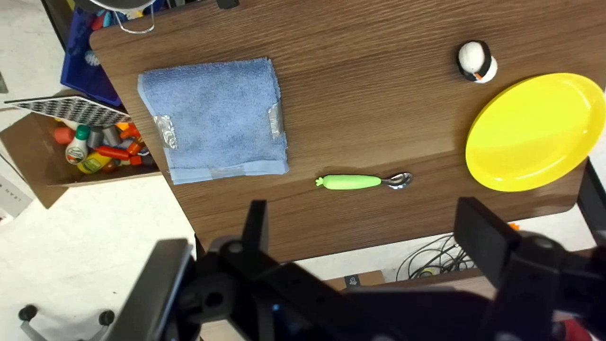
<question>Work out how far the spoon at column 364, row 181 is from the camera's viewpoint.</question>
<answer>21.1 inches.</answer>
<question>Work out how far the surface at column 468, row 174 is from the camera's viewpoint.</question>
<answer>21.8 inches.</answer>
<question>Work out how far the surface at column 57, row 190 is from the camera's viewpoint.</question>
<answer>51.0 inches.</answer>
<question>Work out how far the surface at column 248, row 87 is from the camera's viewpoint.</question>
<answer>17.0 inches.</answer>
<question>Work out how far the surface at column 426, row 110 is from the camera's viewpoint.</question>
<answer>19.0 inches.</answer>
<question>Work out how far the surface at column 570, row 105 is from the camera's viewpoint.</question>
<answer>19.1 inches.</answer>
